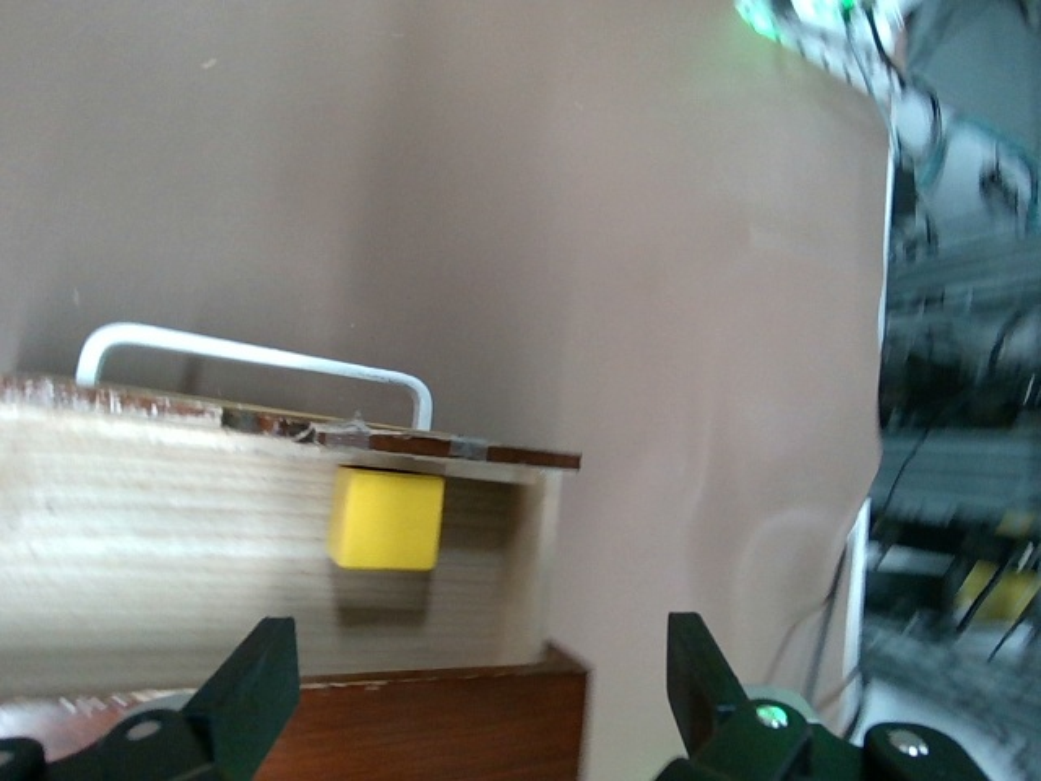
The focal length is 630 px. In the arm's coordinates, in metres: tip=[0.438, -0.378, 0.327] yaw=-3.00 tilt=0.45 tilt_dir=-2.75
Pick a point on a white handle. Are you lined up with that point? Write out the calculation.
White handle: pixel (114, 334)
Where the gripper would land: (362, 529)
Gap right in the picture ≈ -0.130 m
Gap up in the picture ≈ 0.113 m
Picture right, in the arm's axes = (cos(yaw), sin(yaw)) = (cos(-3.00), sin(-3.00)) = (-0.990, -0.141)
Picture up, in the arm's axes = (-sin(yaw), cos(yaw)) = (0.141, -0.990)
Move = gap right · picture right + gap up · picture up = -0.130 · (-0.990, -0.141) + 0.113 · (0.141, -0.990) = (0.145, -0.094) m
Goal = tip + move = (0.438, -0.378) + (0.145, -0.094) = (0.583, -0.472) m
Distance to move = √(0.145² + (-0.094)²) = 0.173 m
Lined up (within 0.02 m)? 0.173 ≥ 0.02, so no
